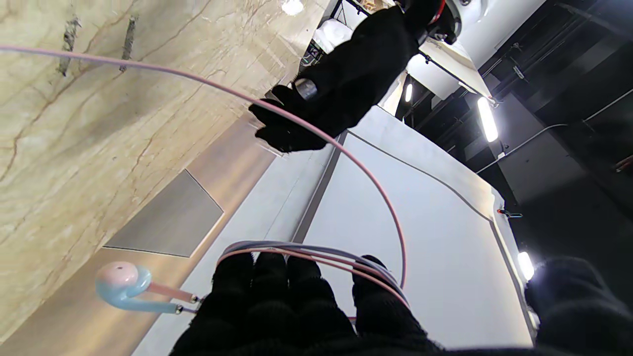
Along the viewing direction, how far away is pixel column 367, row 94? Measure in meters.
0.231 metres
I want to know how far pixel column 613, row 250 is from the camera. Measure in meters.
2.028 metres
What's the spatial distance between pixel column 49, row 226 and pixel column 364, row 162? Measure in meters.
0.880 metres
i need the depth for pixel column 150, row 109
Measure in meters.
0.316 metres
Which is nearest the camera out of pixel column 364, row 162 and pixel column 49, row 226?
Pixel column 49, row 226
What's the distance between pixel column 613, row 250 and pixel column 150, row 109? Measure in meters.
3.085 metres
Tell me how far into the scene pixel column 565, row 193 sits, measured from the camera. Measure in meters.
2.525 metres
